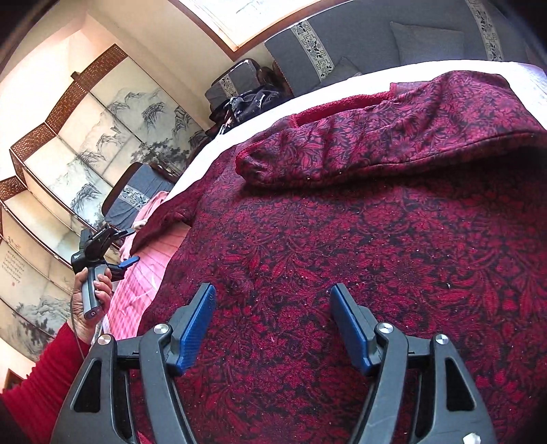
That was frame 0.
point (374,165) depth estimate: 5.9 inches
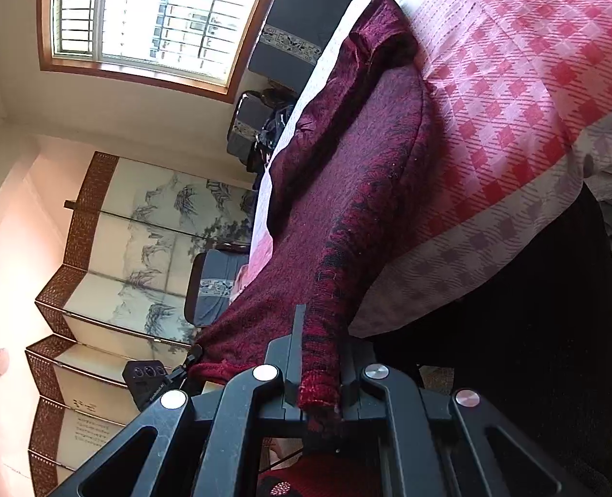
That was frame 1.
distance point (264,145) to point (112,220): 60.7 inches
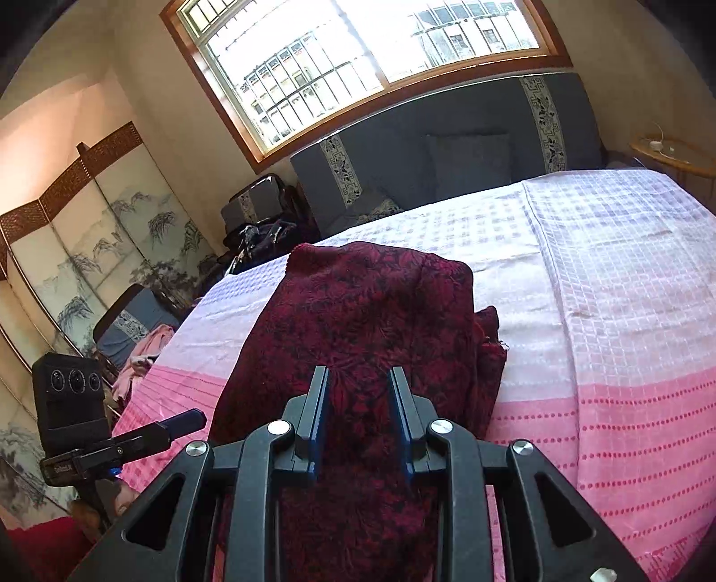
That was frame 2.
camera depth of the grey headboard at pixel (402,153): 44.4 inches
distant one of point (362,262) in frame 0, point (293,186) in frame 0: point (293,186) in frame 0
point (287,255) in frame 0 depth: 6.4 inches
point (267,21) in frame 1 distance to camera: 49.0 inches
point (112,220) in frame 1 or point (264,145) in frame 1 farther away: point (112,220) in frame 1
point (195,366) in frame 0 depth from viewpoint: 5.4 inches
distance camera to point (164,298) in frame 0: 9.3 inches
